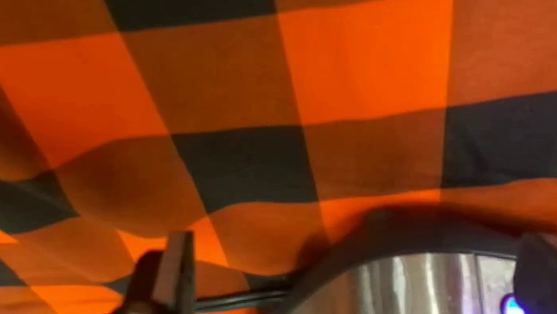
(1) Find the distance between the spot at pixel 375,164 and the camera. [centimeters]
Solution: 18.1 cm.
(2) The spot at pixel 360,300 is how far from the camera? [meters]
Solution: 0.188 m.
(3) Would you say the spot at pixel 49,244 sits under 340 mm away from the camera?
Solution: Yes.
